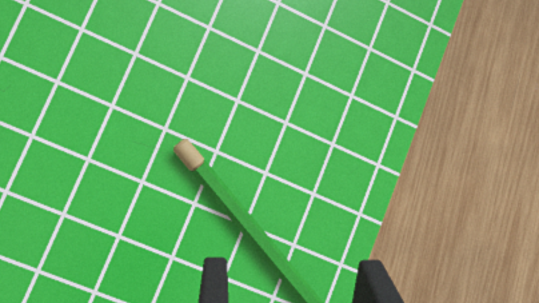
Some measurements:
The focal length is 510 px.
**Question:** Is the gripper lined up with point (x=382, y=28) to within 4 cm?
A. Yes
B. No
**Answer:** B

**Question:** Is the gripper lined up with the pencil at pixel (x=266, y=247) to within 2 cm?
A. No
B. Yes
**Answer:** A

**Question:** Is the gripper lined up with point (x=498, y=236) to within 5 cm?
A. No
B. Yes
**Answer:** A

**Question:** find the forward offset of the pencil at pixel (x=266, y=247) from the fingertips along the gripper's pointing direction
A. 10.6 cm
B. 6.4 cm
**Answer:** B

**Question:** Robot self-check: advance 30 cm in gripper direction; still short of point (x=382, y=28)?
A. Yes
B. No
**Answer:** B

